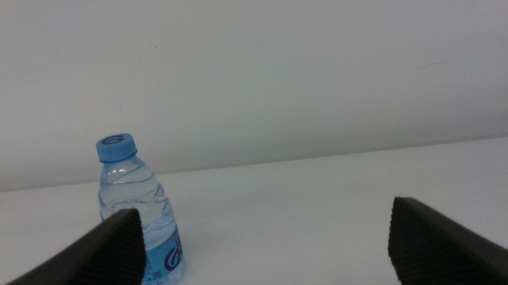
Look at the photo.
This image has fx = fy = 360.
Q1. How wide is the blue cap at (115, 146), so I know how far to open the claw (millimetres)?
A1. approx. 34 millimetres

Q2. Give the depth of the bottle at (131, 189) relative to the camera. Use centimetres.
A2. approx. 32.6 centimetres

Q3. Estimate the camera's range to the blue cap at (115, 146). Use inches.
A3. approx. 12.9 inches

